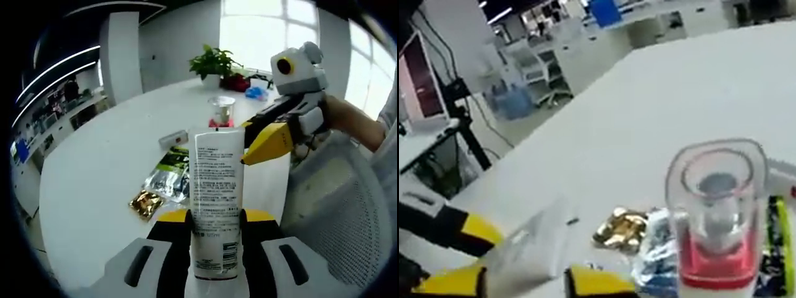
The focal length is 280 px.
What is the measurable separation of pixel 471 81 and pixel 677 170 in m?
4.726

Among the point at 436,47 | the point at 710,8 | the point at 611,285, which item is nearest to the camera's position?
the point at 611,285

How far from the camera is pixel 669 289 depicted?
0.218 m

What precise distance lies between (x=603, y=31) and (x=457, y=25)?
3.008 m

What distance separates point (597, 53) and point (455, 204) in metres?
2.497

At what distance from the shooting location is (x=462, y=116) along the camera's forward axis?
0.714 meters

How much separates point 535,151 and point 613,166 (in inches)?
9.30

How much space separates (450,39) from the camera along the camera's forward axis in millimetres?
3929

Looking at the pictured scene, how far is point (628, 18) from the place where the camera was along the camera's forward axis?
2609 millimetres

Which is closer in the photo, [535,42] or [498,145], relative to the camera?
[498,145]

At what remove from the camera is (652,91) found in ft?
2.148

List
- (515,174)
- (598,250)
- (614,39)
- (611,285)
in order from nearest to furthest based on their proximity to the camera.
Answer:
(611,285)
(598,250)
(515,174)
(614,39)

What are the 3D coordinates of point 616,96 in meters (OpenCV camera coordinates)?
(0.055, -0.138, 0.718)

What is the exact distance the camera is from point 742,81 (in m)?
0.511

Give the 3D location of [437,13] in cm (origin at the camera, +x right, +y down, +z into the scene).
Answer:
(-262.6, -239.9, 374.3)

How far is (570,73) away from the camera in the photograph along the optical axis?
3.068 metres

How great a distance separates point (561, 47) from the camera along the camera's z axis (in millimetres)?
2912

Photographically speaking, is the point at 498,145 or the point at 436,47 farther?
the point at 436,47

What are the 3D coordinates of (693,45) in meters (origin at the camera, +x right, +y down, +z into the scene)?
(0.353, -0.353, 0.881)

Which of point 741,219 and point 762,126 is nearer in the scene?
point 741,219

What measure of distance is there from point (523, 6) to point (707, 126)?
18.881ft

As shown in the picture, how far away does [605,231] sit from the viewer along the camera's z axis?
1.038 feet

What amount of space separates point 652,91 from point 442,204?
1.827 ft
